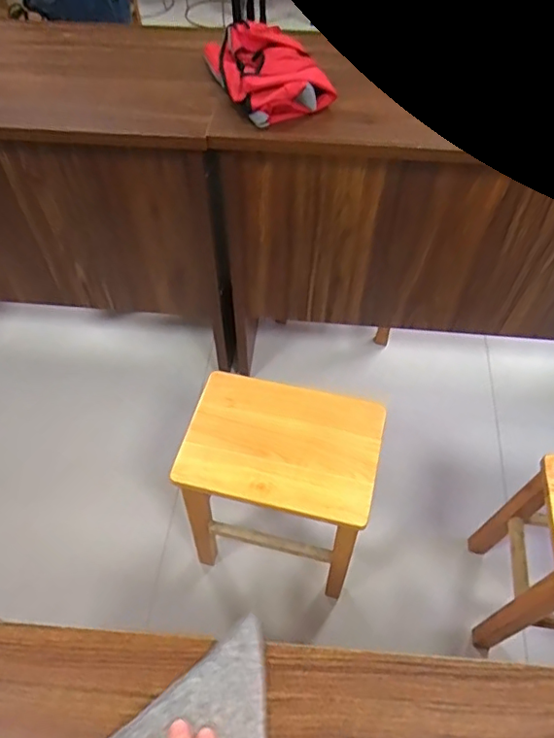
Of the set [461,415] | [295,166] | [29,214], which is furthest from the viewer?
[461,415]

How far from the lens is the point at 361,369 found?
1.578m

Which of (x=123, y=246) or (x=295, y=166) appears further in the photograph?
(x=123, y=246)

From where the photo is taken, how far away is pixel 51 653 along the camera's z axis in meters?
0.481

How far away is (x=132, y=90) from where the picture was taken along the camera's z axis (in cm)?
95.5

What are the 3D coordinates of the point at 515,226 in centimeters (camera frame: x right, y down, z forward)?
(45.1, -26.9, 105.6)

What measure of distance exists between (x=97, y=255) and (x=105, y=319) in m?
0.491

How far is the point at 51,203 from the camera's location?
3.617 feet

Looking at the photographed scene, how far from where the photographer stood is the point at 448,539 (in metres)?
1.236

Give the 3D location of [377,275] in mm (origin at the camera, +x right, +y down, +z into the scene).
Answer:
(215, -201, 1195)

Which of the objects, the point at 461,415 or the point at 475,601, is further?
the point at 461,415

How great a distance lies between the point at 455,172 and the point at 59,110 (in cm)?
69.2

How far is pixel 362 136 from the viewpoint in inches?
36.05

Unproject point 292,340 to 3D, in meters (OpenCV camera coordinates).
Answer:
(0.043, -0.081, 1.581)

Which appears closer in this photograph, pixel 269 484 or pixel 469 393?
pixel 269 484

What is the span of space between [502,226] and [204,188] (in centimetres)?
56.6

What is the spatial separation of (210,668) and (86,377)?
4.691 feet

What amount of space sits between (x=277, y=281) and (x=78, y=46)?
0.582 meters

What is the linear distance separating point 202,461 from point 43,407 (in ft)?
3.726

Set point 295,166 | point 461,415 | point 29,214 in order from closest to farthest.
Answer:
point 295,166 → point 29,214 → point 461,415

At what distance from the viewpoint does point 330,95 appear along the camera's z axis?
0.955m

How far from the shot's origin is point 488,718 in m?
0.455

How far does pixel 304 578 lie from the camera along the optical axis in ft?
4.006
